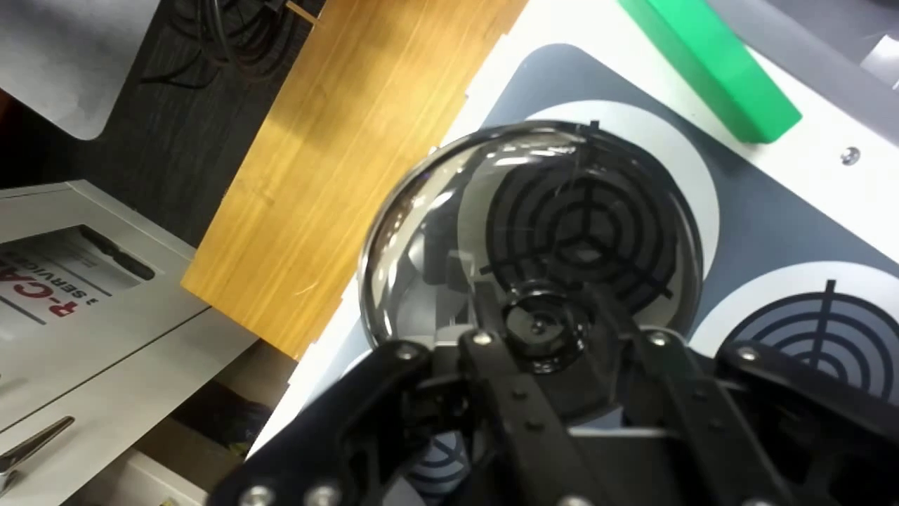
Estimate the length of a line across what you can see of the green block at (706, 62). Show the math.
Actual size ≈ 2.4 cm
Edge pixels: (686, 80), (736, 36)
Size in the image = √((736 - 686)² + (80 - 36)²) = 67 px
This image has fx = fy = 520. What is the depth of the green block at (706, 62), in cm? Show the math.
Distance = focal length · actual size / size in the image = 520 · 2.4 / 67 = 18.6 cm
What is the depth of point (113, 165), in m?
1.16
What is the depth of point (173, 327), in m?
0.92
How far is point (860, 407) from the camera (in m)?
0.10
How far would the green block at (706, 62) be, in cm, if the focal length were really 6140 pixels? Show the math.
Distance = focal length · actual size / size in the image = 6140 · 2.4 / 67 = 219.9 cm
